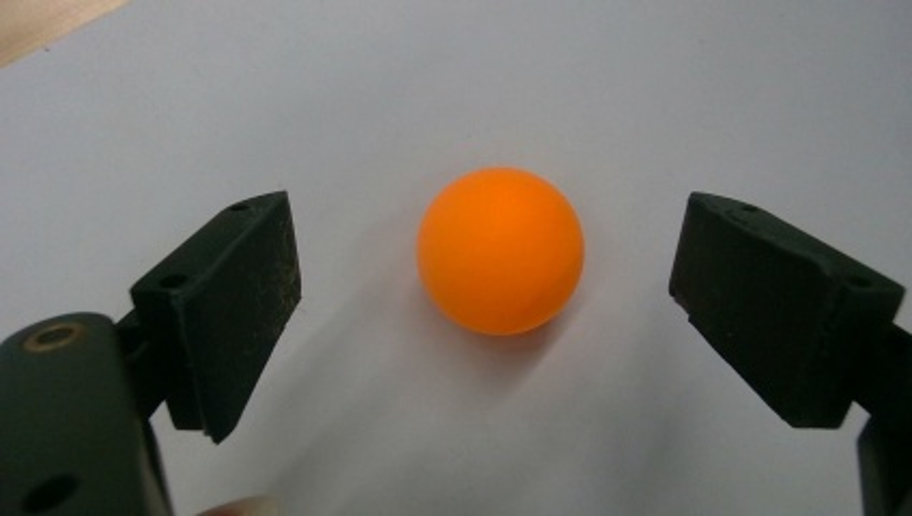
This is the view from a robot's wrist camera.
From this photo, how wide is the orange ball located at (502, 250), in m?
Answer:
0.036 m
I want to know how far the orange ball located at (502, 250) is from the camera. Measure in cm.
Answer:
9.5 cm
